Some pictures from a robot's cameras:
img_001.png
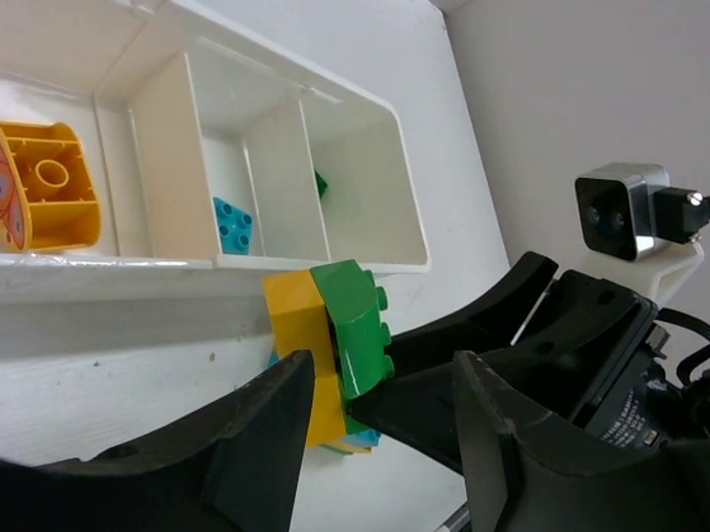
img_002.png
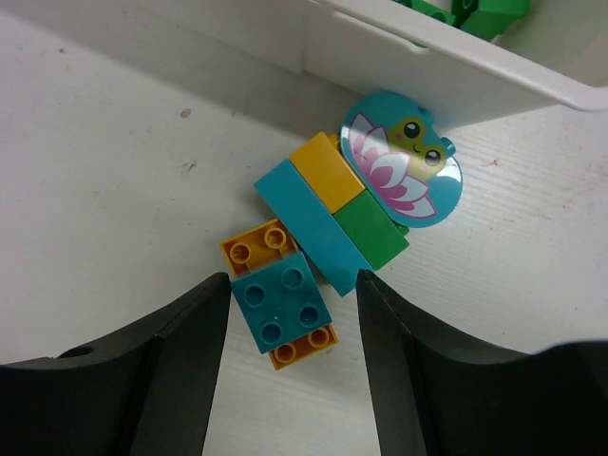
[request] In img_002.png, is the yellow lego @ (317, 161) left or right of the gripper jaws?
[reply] right
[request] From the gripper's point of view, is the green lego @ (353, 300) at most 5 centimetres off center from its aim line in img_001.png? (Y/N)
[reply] Y
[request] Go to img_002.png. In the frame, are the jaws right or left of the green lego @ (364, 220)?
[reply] left
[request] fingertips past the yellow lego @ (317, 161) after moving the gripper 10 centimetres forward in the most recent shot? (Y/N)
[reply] Y
